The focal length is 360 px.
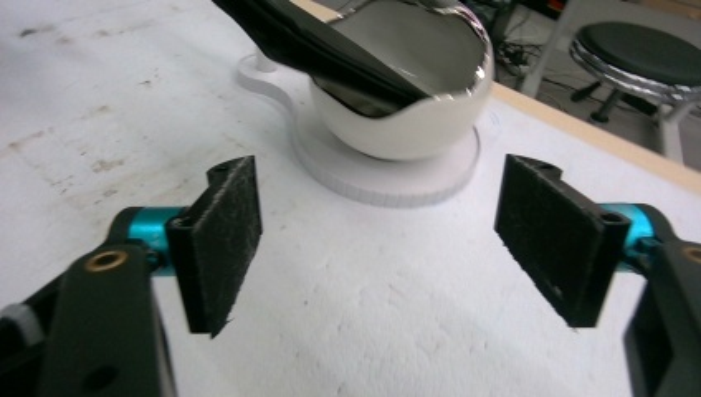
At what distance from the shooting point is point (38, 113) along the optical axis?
304 mm

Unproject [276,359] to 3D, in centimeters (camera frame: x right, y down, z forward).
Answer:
(-4.0, 8.8, 19.4)

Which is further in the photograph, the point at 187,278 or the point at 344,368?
the point at 344,368

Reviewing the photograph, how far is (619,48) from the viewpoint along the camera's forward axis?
2.705 feet

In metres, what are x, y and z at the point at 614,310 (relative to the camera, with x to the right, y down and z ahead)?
(0.174, 0.074, 0.235)

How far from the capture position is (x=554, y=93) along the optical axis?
1.749 meters

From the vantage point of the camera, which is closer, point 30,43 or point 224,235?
point 224,235

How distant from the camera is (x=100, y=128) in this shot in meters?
0.299

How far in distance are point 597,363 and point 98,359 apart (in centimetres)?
25.4

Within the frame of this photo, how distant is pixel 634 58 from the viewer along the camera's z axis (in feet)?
2.616

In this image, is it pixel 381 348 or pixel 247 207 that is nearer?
pixel 247 207

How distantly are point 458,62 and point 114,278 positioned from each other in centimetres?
27.2

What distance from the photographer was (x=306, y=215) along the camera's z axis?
0.856ft

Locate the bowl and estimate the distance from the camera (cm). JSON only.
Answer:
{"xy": [405, 124], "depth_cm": 22.9}

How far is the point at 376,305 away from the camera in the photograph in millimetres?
221

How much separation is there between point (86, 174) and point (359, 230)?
20.7cm

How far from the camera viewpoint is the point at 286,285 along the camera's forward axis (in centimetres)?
22.4

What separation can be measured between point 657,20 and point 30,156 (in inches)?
80.89
